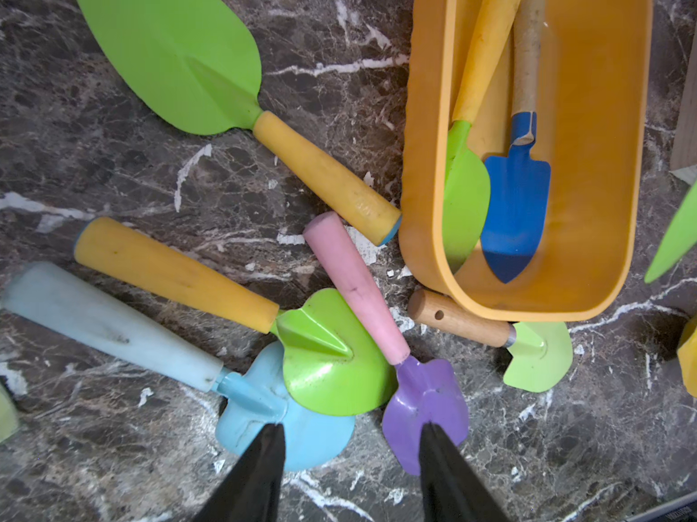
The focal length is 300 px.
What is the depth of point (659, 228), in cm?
33.0
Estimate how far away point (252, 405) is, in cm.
18.2
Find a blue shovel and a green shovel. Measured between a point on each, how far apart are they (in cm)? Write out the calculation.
Blue shovel: pixel (47, 296), depth ~ 14.3 cm
Green shovel: pixel (179, 47), depth ~ 16.7 cm
Difference in the image plane ~ 13.6 cm
Depth difference = 16.7 - 14.3 = 2.4 cm
Distance = sqrt(difference in the image plane**2 + depth difference**2) = sqrt(13.6**2 + 2.4**2) = 13.8 cm
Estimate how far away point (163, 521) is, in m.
0.183
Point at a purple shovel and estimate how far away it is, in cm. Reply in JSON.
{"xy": [429, 398], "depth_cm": 21.0}
